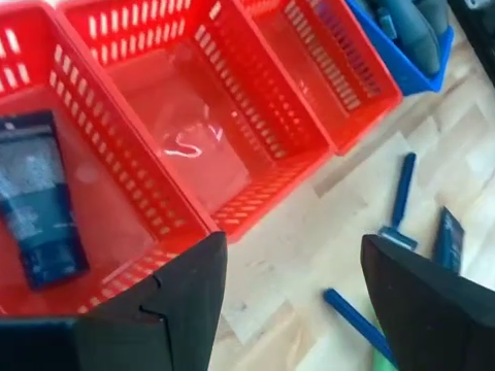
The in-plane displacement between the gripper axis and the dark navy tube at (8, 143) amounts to 15.9 cm left and 1.5 cm up.
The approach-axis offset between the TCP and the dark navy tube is 9.2 cm.
